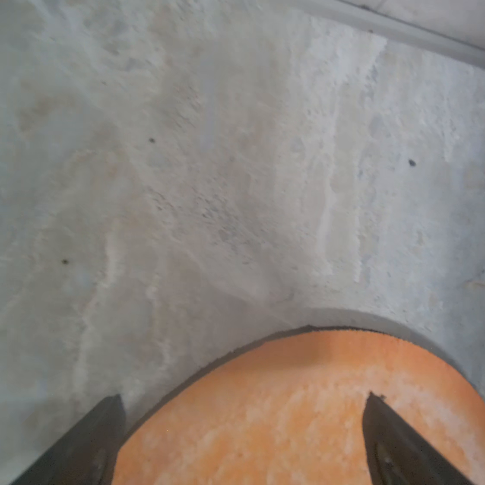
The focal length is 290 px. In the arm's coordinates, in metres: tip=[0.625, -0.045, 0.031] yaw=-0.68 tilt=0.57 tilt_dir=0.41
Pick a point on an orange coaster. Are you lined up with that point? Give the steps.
Orange coaster: pixel (265, 423)
Where the gripper would land: (241, 387)
Offset right in the picture: about 0.009 m
Offset up in the picture: about -0.013 m
Picture right, in the arm's axes = (cos(yaw), sin(yaw)) = (cos(-0.68), sin(-0.68)) = (0.778, -0.629)
Picture up, in the arm's axes = (-sin(yaw), cos(yaw)) = (0.629, 0.778)
Move = offset right * picture right + offset up * picture up = 0.009 * (0.778, -0.629) + (-0.013) * (0.629, 0.778) = (-0.001, -0.016) m
New position = tip + move = (0.625, -0.045) + (-0.001, -0.016) = (0.624, -0.061) m
Length of the move = sqrt((-0.001)^2 + (-0.016)^2) = 0.016 m
Lined up (within 0.02 m)? 0.016 < 0.02, so yes
